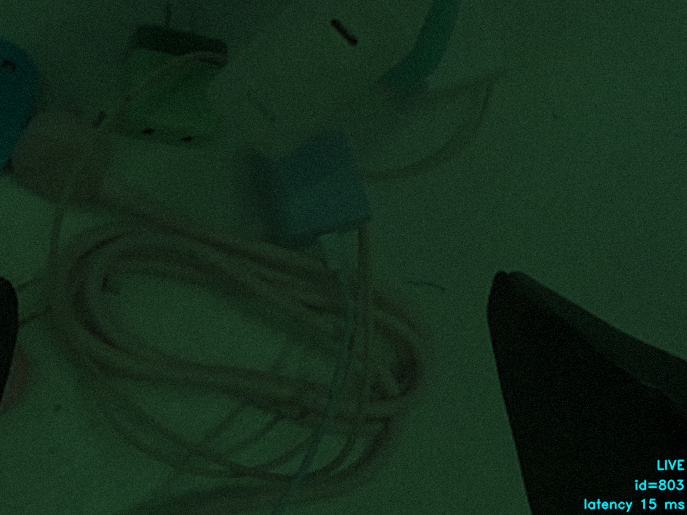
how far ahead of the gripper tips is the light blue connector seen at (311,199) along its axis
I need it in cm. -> approx. 13.6 cm
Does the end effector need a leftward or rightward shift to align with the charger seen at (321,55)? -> right
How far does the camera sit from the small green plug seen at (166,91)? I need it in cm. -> approx. 33.5 cm
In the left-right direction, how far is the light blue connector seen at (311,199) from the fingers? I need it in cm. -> right 1.5 cm
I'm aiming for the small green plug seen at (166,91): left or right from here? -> left
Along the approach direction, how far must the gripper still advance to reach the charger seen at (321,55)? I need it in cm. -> approx. 6.9 cm
